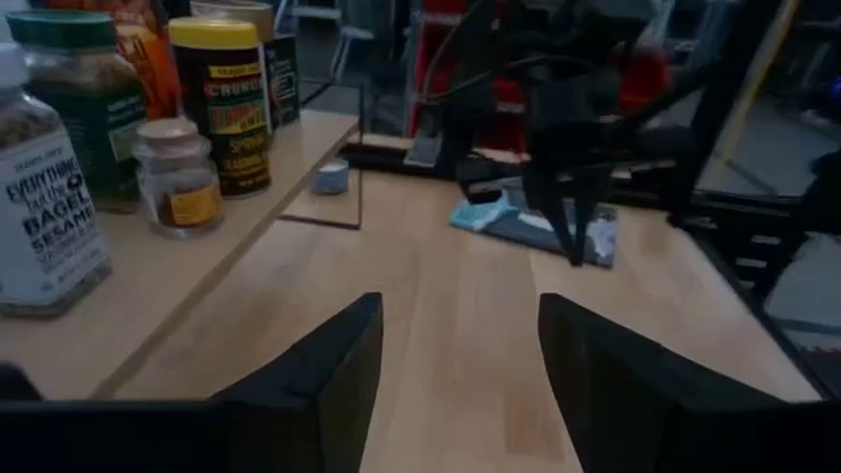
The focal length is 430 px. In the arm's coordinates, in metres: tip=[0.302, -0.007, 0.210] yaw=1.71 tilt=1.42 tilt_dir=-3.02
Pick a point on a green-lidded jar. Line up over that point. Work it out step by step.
Green-lidded jar: at (86, 80)
Where the gripper would land: below the image
Error right in the image: about -0.193 m
Error up in the image: about 0.146 m
Image right, in the arm's axes = (cos(yaw), sin(yaw)) = (cos(1.71), sin(1.71)) = (-0.139, 0.990)
Image up, in the arm's axes = (-sin(yaw), cos(yaw)) = (-0.990, -0.139)
Move = error right * image right + error up * image up = -0.193 * (-0.139, 0.990) + 0.146 * (-0.990, -0.139) = (-0.118, -0.211) m
Target = tip + move = (0.302, -0.007) + (-0.118, -0.211) = (0.184, -0.218) m
Length of the move = sqrt((-0.118)^2 + (-0.211)^2) = 0.242 m
Lined up before moving (within 0.02 m)? 0.242 >= 0.02, so no
